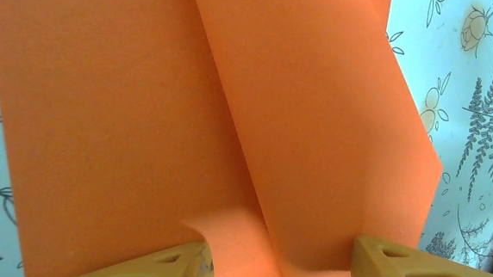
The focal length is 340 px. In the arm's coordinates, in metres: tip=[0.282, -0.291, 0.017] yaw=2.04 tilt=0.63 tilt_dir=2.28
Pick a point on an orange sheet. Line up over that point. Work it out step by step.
Orange sheet: at (227, 106)
Going straight down, the gripper lands at: (279, 254)
Error right in the picture ~ -0.009 m
Error up in the picture ~ 0.042 m
Picture right, in the arm's axes = (cos(yaw), sin(yaw)) = (cos(2.04), sin(2.04)) = (-0.452, 0.892)
Picture up, in the arm's axes = (-sin(yaw), cos(yaw)) = (-0.892, -0.452)
Move = error right * picture right + error up * picture up = -0.009 * (-0.452, 0.892) + 0.042 * (-0.892, -0.452) = (-0.033, -0.027) m
New position = tip + move = (0.282, -0.291) + (-0.033, -0.027) = (0.249, -0.318) m
Distance to move = sqrt((-0.033)**2 + (-0.027)**2) = 0.043 m
Lined up already (within 0.02 m)? 0.043 >= 0.02, so no
